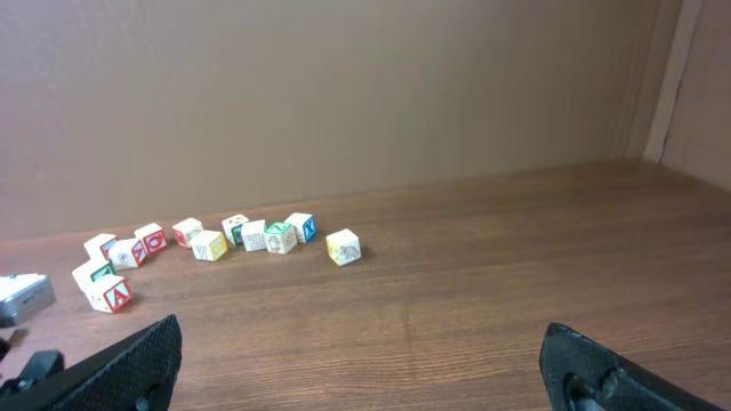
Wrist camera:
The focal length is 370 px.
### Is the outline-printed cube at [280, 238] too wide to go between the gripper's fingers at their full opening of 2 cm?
yes

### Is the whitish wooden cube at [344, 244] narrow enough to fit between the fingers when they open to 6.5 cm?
yes

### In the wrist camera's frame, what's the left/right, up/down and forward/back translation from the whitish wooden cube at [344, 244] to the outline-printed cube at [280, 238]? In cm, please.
left: 8.5, up: 0.5 and forward: 3.7

